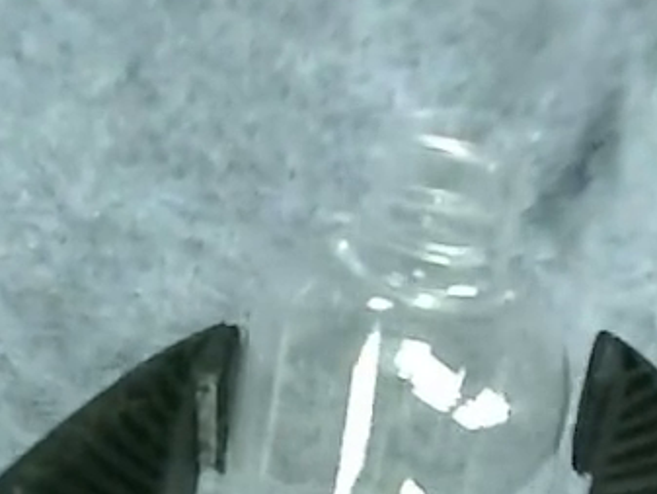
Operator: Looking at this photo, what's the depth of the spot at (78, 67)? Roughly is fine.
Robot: Approximately 12 cm.
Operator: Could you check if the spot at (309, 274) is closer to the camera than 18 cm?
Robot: Yes.
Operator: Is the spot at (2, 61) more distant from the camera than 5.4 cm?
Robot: Yes.
